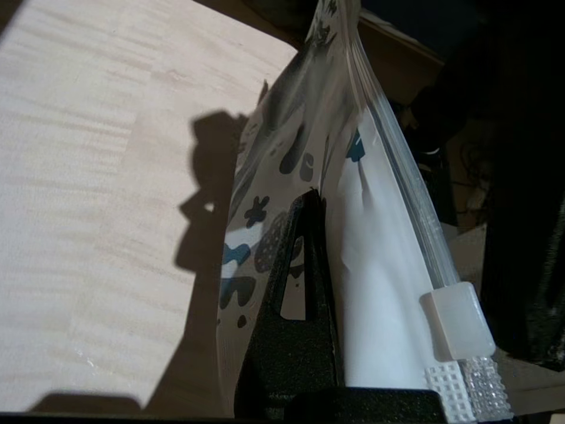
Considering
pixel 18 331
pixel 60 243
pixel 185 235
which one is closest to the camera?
pixel 18 331

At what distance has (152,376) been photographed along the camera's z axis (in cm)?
18.5

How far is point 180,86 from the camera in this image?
0.894 feet

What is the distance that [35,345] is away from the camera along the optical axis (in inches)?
6.78

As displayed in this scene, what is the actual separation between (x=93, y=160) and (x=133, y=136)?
0.096 ft

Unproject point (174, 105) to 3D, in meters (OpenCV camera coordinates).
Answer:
(-0.073, -0.072, 0.263)

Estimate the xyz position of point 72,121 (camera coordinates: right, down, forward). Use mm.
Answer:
(-123, -53, 227)

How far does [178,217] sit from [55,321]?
82 mm

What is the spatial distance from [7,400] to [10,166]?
0.372 feet

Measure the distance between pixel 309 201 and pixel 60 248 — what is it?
149mm

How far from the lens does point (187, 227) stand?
228 mm

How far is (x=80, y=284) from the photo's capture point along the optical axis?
19.1cm

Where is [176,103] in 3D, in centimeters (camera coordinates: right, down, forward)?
(-7.2, -7.4, 26.4)

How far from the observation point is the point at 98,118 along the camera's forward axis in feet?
0.771

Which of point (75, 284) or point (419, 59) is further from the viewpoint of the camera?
point (419, 59)

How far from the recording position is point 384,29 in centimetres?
119.7

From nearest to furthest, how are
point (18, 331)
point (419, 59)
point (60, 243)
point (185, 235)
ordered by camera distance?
point (18, 331)
point (60, 243)
point (185, 235)
point (419, 59)

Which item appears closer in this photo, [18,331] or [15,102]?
[18,331]

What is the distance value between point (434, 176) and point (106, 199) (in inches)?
20.98

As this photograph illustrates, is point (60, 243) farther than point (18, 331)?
Yes

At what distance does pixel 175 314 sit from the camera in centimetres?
20.3

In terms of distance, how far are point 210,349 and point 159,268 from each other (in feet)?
0.170

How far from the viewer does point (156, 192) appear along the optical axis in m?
0.230
